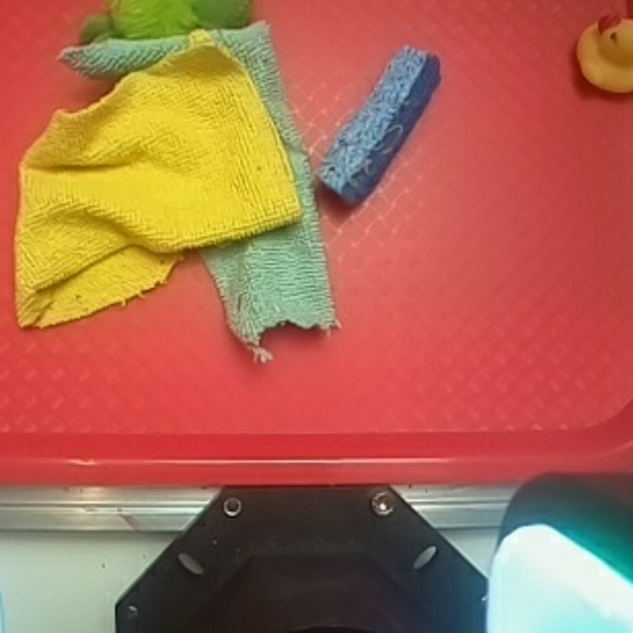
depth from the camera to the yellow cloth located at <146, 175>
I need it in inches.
The yellow cloth located at <146, 175> sits about 10.9 inches away.

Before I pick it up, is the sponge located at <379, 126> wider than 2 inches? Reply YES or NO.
NO

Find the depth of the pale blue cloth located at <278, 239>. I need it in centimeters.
27.5 centimeters.

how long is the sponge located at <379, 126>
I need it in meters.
Roughly 0.069 meters.

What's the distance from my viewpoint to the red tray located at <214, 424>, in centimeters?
Its depth is about 27.9 centimeters.

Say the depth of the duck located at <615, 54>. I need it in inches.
Its depth is about 10.8 inches.

